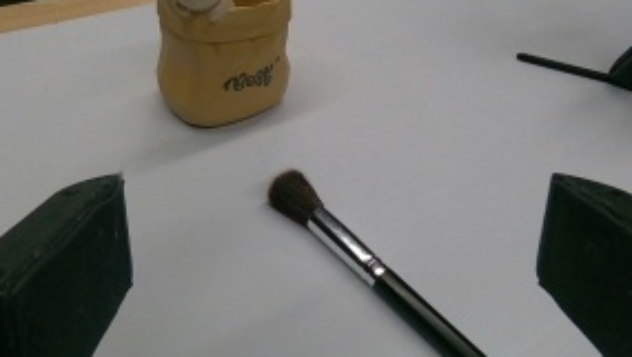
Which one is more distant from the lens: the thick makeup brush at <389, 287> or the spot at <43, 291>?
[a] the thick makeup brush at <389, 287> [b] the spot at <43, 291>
[a] the thick makeup brush at <389, 287>
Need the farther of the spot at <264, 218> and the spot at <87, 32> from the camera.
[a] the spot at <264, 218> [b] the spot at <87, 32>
[b] the spot at <87, 32>
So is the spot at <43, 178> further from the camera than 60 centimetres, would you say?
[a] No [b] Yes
[a] No
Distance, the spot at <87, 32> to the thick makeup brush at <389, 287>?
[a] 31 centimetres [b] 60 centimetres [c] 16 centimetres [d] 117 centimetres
[a] 31 centimetres
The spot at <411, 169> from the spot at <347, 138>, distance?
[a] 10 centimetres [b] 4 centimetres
[b] 4 centimetres
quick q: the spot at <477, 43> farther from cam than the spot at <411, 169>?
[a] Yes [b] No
[a] Yes
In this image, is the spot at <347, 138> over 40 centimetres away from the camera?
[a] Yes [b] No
[b] No
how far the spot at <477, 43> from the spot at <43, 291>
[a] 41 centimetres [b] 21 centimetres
[a] 41 centimetres
